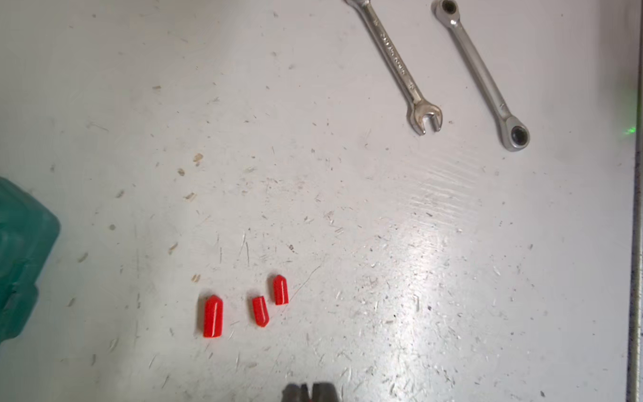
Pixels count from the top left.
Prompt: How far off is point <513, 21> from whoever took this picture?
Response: 12.1 inches.

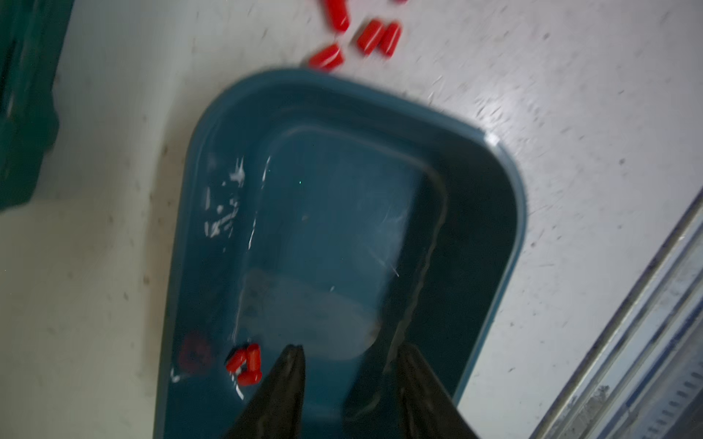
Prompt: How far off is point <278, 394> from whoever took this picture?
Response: 2.8 inches.

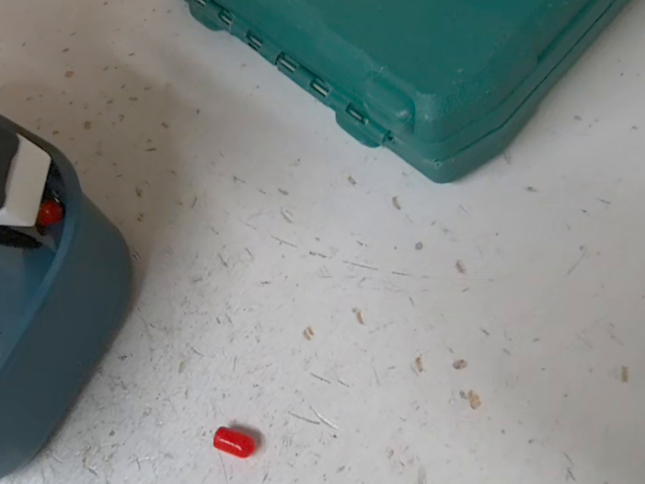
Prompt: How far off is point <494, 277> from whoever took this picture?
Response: 10.5 inches.

